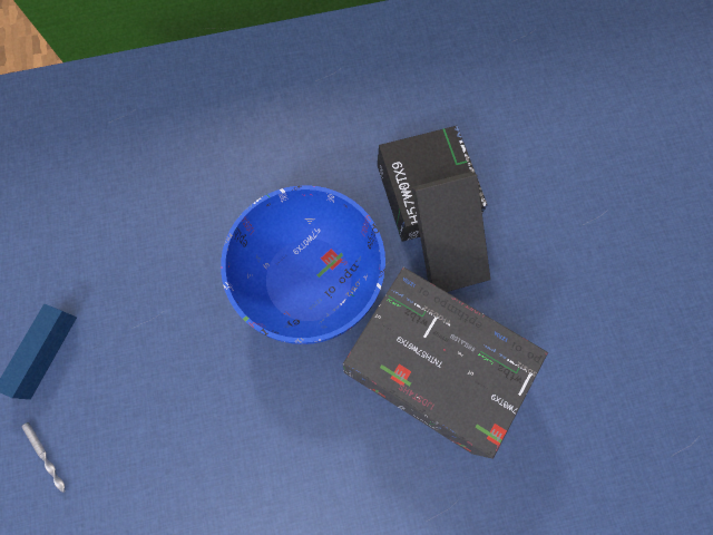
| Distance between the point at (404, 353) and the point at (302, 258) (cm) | 13.1 |
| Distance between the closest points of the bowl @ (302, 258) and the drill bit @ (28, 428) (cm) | 17.9 |
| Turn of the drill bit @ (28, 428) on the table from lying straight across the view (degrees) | 52 |
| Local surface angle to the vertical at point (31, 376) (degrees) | 1 |
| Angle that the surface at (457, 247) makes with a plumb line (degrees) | 52 |
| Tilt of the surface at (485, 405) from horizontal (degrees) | 0 |
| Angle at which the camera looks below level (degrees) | 73 |
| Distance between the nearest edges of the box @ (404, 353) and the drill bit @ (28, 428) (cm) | 21.9 |
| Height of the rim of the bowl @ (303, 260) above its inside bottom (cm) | 5.0 |
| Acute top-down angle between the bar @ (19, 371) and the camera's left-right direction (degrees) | 68 |
